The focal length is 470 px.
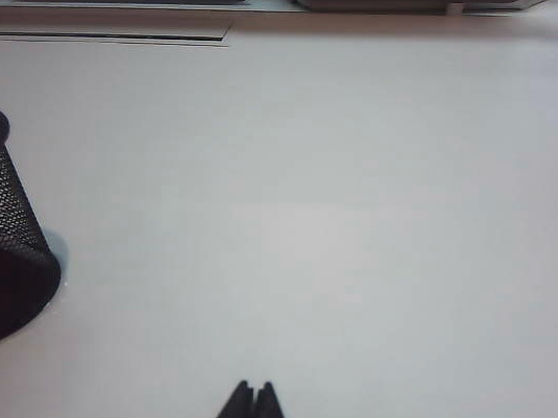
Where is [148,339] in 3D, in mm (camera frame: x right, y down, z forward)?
(-68, 68, 252)

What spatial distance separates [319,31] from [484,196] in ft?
1.315

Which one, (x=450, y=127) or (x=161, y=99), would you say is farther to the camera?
(x=161, y=99)

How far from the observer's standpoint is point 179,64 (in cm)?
56.6

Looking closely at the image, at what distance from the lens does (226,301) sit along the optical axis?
27.1cm

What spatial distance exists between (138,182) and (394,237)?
0.646 ft

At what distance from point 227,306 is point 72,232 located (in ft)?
0.419

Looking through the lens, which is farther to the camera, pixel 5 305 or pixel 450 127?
pixel 450 127

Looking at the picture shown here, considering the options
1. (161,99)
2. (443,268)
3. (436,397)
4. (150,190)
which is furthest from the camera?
(161,99)

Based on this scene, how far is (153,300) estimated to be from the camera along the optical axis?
0.896 ft

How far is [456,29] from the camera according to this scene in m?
0.654

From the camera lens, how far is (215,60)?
57.4 centimetres

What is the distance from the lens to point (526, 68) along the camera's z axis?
0.541 metres

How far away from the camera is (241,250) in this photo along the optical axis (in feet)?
0.999

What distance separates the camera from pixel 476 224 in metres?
0.320

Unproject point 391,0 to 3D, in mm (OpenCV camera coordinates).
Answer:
(168, -311, 708)

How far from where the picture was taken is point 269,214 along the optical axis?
334 millimetres

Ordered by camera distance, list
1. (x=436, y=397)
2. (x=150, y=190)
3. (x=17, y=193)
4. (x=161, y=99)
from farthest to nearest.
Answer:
1. (x=161, y=99)
2. (x=150, y=190)
3. (x=17, y=193)
4. (x=436, y=397)

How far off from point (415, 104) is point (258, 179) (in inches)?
7.91

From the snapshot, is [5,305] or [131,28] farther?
[131,28]

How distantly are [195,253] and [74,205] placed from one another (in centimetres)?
10.7

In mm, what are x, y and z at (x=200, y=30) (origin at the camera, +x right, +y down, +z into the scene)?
(-106, -243, 661)

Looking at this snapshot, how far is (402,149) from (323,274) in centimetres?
16.7
